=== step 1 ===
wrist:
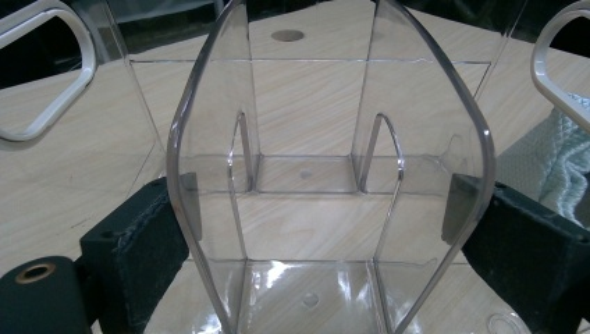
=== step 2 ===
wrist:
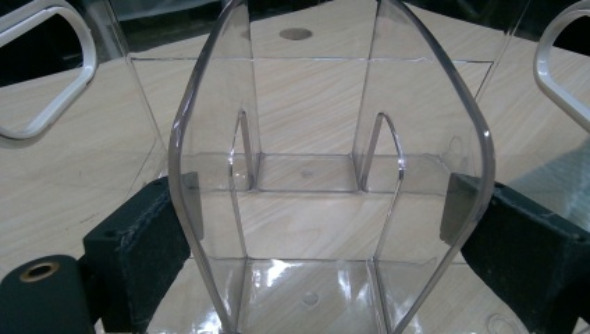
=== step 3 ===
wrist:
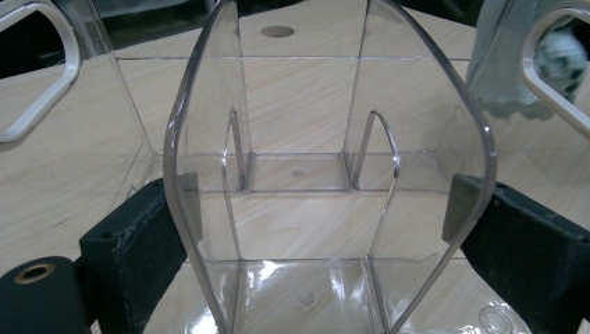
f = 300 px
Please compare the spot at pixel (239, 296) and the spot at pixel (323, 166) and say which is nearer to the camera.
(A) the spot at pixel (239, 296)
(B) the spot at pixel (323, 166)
A

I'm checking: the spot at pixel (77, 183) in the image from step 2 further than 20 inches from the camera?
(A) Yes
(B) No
B

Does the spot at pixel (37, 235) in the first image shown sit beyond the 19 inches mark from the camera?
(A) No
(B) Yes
A

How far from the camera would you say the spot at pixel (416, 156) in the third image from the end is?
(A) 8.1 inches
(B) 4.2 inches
B

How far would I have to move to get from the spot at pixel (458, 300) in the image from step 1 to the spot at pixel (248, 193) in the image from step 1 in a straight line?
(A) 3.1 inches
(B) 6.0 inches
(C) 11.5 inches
B

